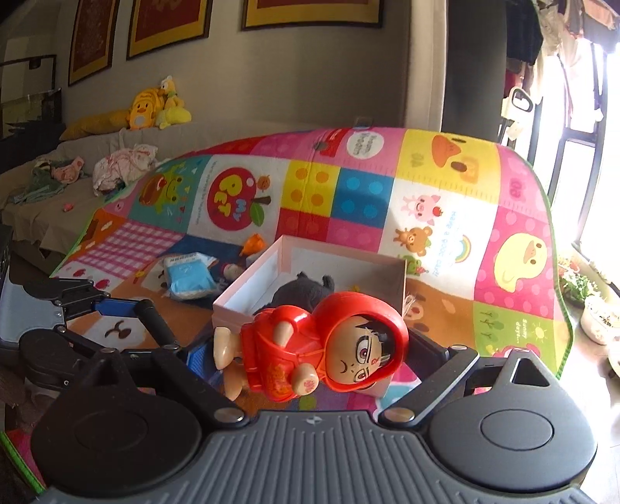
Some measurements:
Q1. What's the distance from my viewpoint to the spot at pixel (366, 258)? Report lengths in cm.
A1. It's about 42.4 centimeters away.

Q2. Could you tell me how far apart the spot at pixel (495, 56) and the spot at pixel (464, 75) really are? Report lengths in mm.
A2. approx 166 millimeters

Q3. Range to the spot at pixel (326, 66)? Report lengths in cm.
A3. Looks like 112.4 centimeters.

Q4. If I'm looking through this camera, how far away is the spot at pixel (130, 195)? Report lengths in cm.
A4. 63.2 centimeters.

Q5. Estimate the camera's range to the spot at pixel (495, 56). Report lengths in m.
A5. 0.659 meters, roughly.

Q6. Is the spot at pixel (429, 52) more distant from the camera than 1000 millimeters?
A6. Nope

